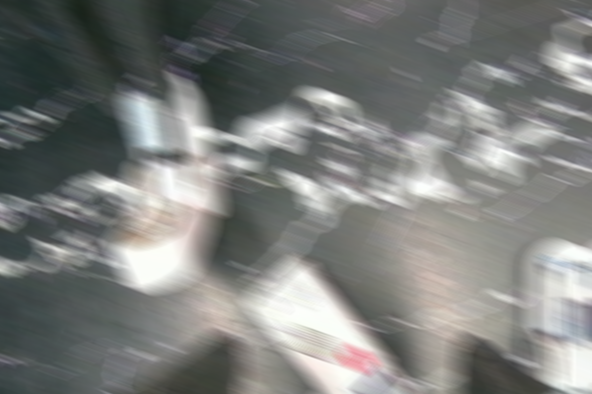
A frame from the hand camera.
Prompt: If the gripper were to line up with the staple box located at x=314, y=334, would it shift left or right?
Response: left

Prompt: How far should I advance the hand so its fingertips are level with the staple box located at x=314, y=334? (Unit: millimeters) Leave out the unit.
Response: 46

